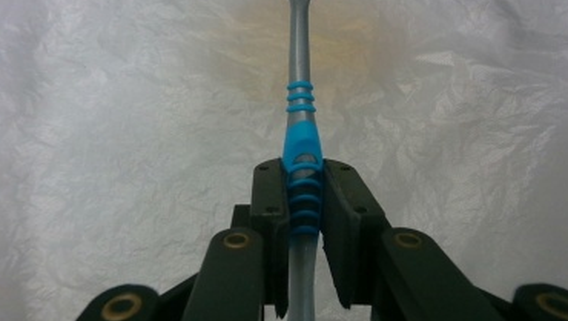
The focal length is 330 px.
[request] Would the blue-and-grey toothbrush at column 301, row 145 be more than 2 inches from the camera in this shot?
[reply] yes
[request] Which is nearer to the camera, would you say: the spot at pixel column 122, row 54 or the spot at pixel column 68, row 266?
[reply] the spot at pixel column 68, row 266
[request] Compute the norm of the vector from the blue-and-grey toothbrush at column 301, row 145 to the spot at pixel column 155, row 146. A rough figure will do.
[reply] 4 inches
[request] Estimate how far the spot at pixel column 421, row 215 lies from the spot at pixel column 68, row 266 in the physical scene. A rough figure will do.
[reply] 7 inches
